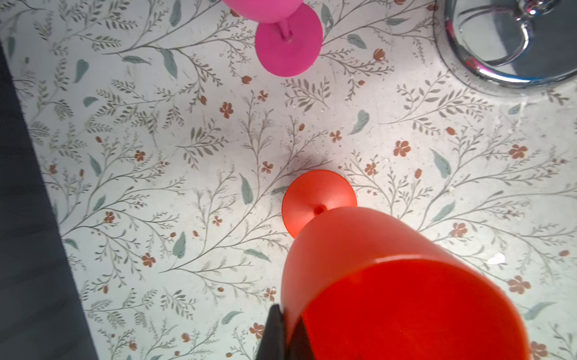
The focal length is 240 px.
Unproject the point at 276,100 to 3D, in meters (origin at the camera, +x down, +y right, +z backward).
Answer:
(-0.084, -0.014, -0.270)

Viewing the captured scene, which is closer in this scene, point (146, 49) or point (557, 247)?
point (557, 247)

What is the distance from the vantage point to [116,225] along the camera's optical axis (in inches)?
12.26

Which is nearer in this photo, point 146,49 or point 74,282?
point 146,49

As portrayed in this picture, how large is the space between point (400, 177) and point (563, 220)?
15.0 centimetres

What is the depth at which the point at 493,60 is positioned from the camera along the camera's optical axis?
220mm

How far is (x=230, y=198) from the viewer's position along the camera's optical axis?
0.285 m

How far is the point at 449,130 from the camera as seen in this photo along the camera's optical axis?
0.245 metres

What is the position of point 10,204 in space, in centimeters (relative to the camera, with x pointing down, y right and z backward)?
(3.2, -38.7, -32.2)

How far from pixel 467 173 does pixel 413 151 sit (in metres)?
0.055

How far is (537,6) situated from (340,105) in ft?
0.565

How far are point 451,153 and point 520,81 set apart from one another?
0.076 m

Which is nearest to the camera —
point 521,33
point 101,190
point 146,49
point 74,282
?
point 521,33

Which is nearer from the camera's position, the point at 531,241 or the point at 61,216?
the point at 531,241

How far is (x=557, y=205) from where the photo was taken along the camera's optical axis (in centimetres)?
23.4

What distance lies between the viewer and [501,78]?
0.219 meters

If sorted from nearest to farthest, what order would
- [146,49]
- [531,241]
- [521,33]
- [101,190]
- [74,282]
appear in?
[521,33], [531,241], [146,49], [101,190], [74,282]

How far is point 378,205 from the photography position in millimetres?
259

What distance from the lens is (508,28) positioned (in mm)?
217

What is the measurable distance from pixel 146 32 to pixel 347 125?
0.266m

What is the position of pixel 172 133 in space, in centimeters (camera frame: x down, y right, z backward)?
(-5.4, -14.4, -29.2)

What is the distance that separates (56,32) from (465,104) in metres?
0.500

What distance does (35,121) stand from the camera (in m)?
0.323
